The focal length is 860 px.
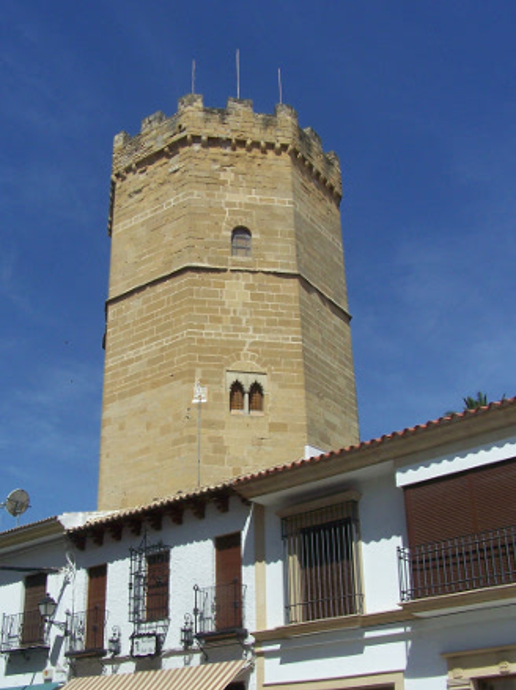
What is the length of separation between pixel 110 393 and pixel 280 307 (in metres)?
5.59

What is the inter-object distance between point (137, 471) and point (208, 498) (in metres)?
6.45

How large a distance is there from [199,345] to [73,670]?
365 inches

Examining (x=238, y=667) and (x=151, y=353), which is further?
(x=151, y=353)

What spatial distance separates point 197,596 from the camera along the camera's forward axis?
56.0ft

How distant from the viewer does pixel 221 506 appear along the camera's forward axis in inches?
687

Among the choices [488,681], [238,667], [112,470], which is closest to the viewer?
[488,681]

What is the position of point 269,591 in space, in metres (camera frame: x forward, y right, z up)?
(15.96, 0.23, -4.64)

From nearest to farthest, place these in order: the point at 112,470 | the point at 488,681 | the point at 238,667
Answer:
the point at 488,681
the point at 238,667
the point at 112,470

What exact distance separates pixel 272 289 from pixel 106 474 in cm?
720

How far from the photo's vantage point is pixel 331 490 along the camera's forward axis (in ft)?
51.5

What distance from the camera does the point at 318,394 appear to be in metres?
24.8

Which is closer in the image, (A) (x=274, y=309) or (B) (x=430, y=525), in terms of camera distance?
(B) (x=430, y=525)

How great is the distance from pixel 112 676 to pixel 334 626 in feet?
19.7

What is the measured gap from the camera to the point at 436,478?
13.9 meters

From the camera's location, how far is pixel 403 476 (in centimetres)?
1421

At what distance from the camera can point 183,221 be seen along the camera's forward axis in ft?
84.9

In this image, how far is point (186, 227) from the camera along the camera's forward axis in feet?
84.3

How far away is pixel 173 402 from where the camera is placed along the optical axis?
77.0 ft

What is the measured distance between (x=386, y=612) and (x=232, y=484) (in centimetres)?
402

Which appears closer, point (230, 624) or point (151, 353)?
point (230, 624)

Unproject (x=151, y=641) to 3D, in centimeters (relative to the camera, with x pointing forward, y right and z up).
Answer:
(1736, -220, -614)

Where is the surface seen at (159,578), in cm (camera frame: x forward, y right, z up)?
(1805, -211, -500)
